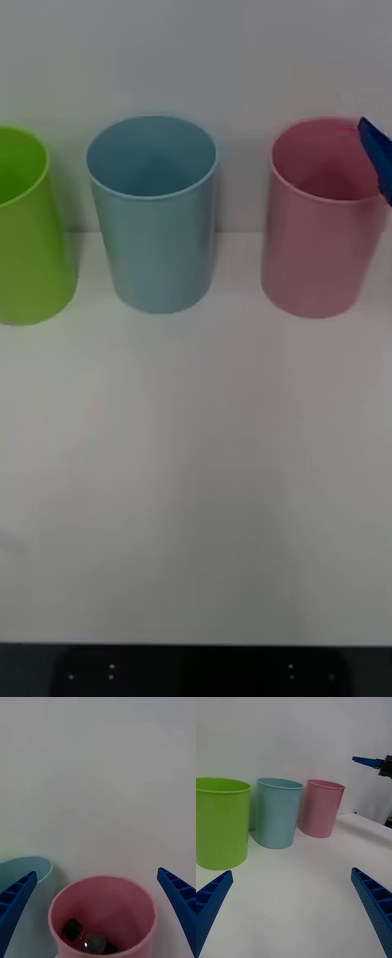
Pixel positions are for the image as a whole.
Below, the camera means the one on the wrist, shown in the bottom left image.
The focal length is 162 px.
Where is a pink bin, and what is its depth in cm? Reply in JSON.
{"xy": [102, 913], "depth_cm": 33.3}
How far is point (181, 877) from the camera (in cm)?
29.2
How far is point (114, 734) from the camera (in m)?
0.279
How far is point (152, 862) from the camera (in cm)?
31.0
